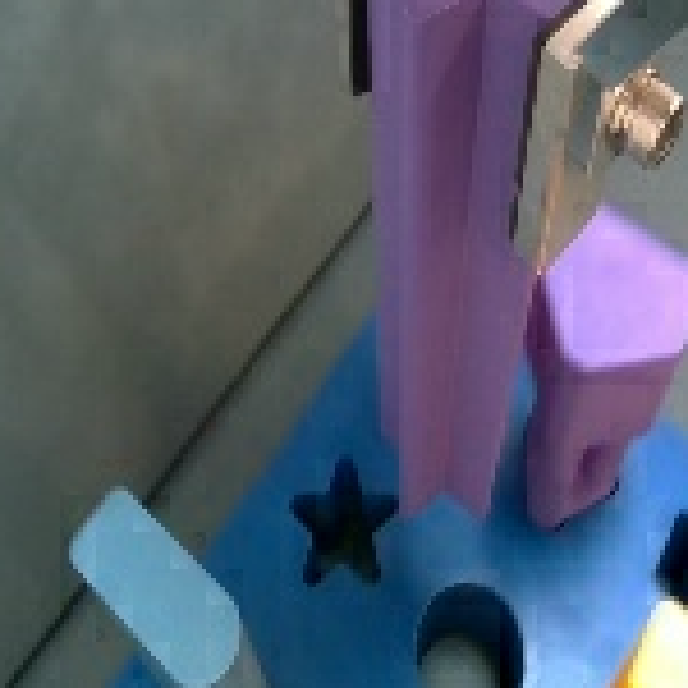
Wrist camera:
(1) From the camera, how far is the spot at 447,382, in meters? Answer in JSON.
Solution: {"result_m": 0.194}
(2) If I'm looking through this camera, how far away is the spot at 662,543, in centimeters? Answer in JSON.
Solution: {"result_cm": 29.6}
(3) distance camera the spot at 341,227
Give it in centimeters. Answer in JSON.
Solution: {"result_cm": 43.4}
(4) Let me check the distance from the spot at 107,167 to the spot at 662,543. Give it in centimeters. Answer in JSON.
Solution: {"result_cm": 28.7}
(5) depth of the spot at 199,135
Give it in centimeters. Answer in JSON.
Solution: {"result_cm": 38.3}
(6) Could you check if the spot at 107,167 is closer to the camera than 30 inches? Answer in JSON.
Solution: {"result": true}
